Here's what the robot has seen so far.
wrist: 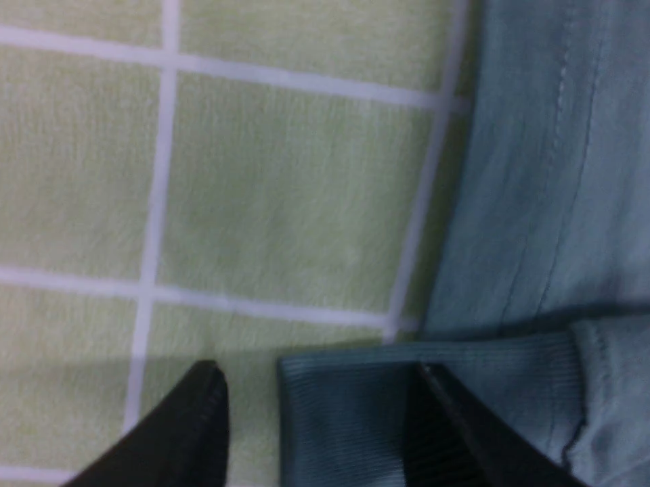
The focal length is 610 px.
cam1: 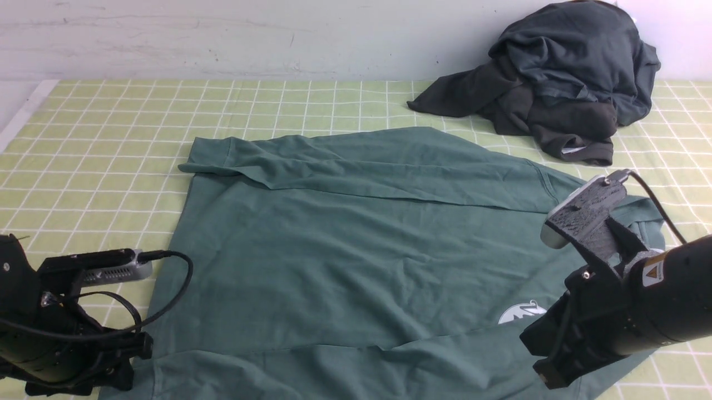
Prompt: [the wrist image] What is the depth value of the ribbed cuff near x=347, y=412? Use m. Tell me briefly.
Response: 0.118 metres.

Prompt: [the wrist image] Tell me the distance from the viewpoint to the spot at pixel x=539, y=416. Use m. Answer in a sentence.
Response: It's 0.121 metres away.

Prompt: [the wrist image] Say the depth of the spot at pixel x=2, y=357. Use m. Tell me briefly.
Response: 0.110 metres.

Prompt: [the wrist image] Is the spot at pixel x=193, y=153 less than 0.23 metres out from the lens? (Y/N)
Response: Y.

